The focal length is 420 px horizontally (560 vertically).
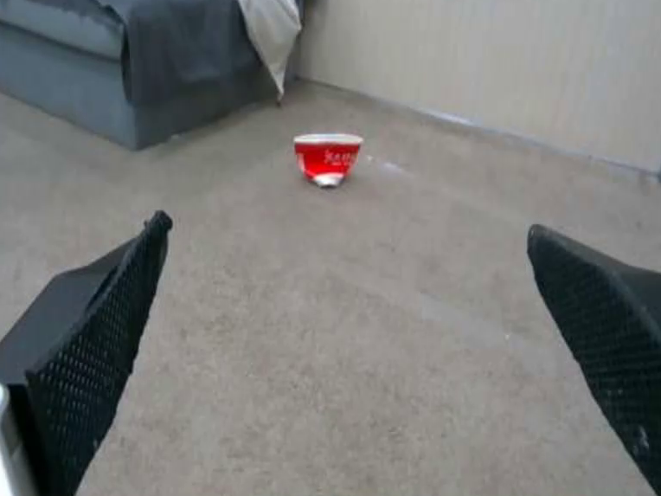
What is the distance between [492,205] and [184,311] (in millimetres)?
680

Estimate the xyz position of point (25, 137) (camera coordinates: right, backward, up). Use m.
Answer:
(-0.771, -1.032, 0.210)

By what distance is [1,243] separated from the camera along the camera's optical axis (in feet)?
2.328

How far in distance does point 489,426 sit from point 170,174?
76.4 centimetres

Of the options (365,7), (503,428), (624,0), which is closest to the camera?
(503,428)

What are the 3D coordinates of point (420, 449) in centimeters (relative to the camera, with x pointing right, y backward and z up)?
(9.9, -47.1, -16.9)

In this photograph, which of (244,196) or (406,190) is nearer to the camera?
(244,196)

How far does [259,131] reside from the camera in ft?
3.826

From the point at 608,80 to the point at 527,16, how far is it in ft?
0.825

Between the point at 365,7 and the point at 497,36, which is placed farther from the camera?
the point at 365,7

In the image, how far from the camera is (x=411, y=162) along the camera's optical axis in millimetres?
1091

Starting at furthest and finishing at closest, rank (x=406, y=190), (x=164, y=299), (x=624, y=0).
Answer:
(x=624, y=0)
(x=406, y=190)
(x=164, y=299)

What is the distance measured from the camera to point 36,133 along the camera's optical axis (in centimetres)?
105.4

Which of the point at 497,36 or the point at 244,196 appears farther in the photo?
the point at 497,36

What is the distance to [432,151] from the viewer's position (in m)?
1.160

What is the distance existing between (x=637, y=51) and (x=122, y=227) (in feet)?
4.195

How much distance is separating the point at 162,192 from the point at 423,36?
0.883 m

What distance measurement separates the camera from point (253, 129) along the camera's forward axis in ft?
3.850

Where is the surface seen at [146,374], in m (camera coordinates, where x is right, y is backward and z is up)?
(-0.231, -0.521, -0.120)

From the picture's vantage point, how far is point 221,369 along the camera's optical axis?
0.540 m

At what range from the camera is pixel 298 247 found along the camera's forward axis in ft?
2.531

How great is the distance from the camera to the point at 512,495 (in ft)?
1.437

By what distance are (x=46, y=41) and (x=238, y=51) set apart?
1.583ft
